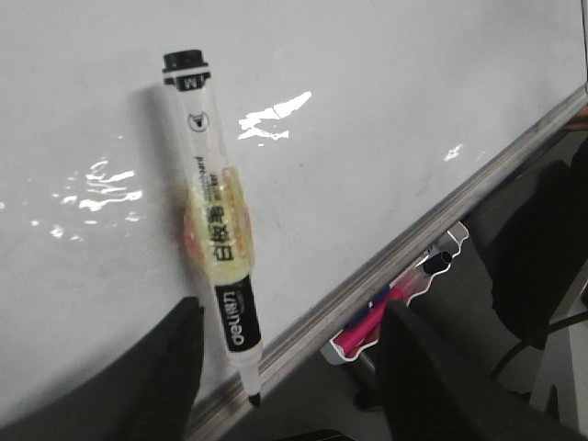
### How far does the camera sit from the spot at <79, 139>? Roughly is fine.
around 15 centimetres

### What's the distance from my viewpoint to the spot at <340, 265>? Roughly is fine.
around 24 centimetres

### Between the spot at <301, 120> and the spot at <467, 207>, how much farther out is the latter? Roughly is fine.
around 10 centimetres

### How far is the spot at <114, 331> from where the picture was taken? Roughly is fine.
around 17 centimetres

### Is the spot at <413, 154> or the spot at <228, 143> the nearer one?
the spot at <228, 143>

